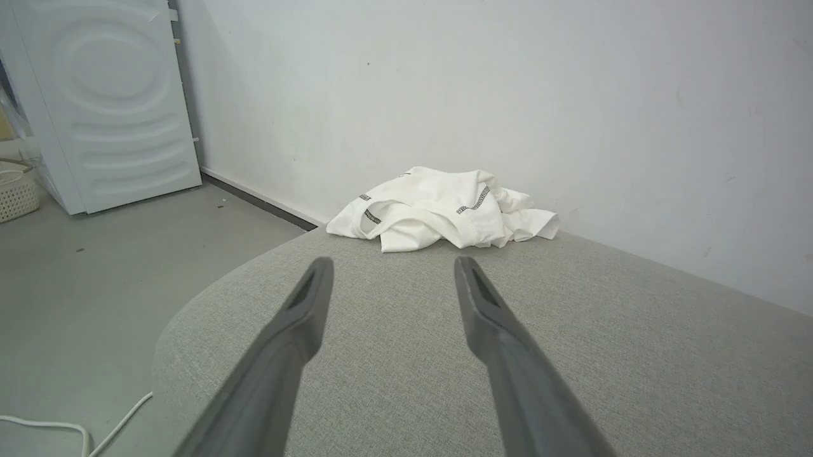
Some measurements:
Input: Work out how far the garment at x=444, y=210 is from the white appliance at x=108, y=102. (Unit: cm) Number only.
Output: 132.5
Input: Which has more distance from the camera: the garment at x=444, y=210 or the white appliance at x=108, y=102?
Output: white appliance
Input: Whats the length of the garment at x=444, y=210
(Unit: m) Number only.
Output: 0.293
